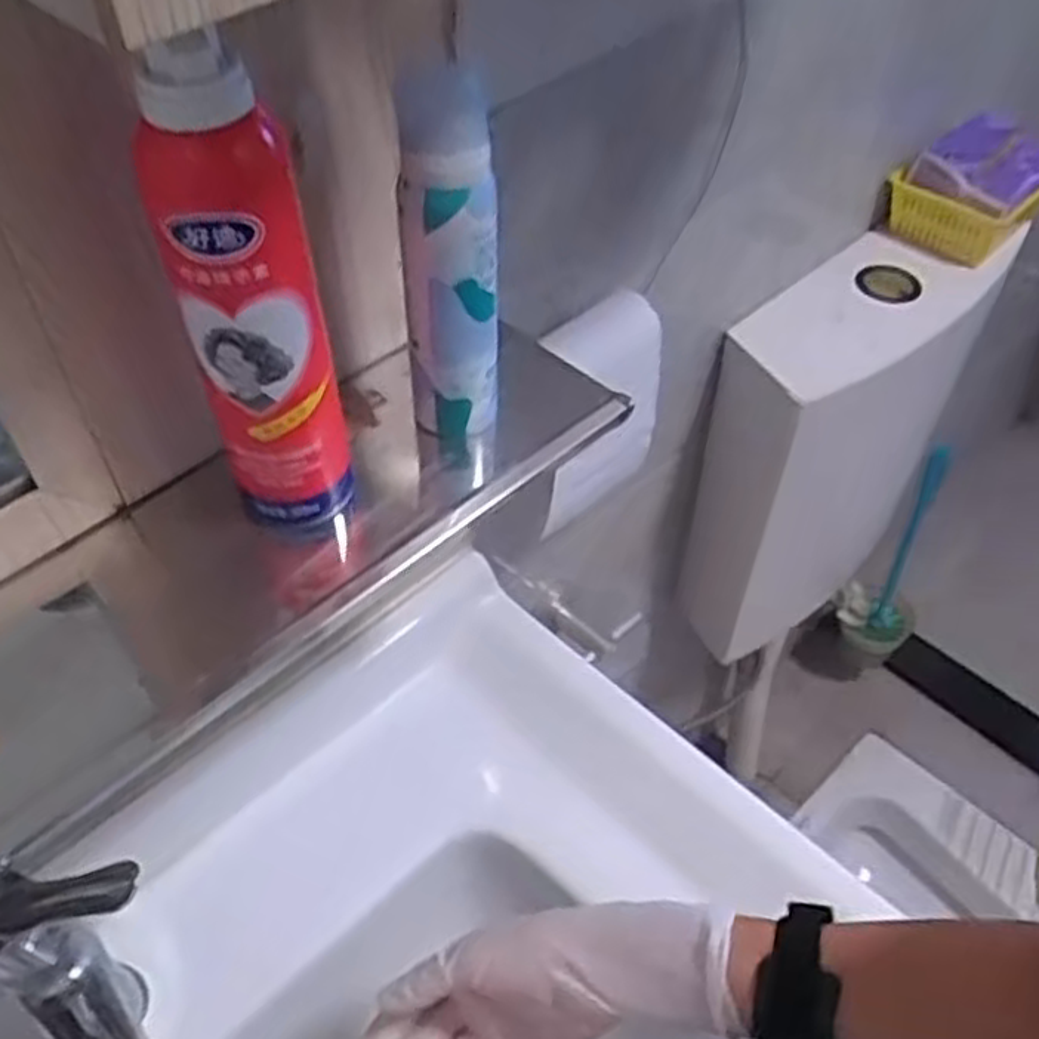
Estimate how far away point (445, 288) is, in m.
0.41
